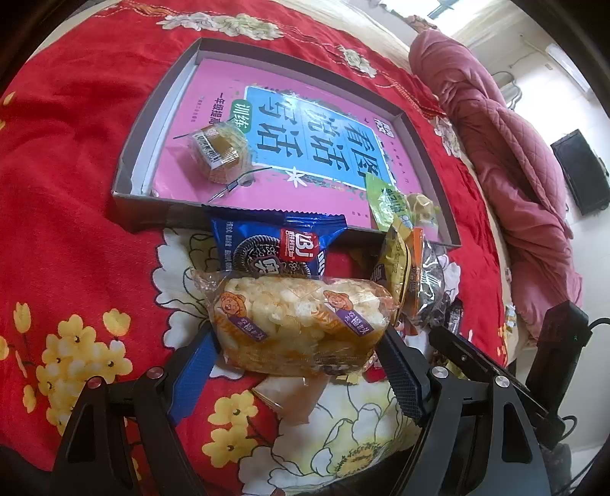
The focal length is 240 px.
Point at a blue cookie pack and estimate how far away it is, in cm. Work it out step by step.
Pixel: (255, 242)
Opposite edges: (215, 239), (328, 246)
Size in the image = sqrt((328 - 215)^2 + (246 - 239)^2) = 113 px
True size: about 5.5 cm
Distance = focal length * true size / size in the image = 240 * 5.5 / 113 = 11.7 cm
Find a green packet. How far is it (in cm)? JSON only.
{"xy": [386, 202], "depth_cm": 21.1}
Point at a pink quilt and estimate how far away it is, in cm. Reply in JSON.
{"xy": [469, 105], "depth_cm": 46.7}
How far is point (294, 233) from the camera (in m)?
0.111
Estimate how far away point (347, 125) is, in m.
0.238
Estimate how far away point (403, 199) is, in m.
0.210
